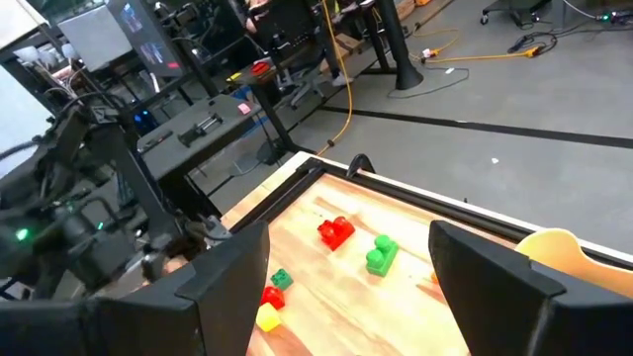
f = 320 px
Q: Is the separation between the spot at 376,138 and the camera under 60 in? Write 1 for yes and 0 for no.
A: 0
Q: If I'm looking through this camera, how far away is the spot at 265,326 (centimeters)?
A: 54
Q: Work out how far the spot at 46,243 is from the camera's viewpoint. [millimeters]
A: 382
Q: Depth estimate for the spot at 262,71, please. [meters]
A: 2.38
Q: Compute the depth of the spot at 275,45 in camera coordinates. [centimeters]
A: 226
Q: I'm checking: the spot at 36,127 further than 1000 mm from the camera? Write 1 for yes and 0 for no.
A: 1
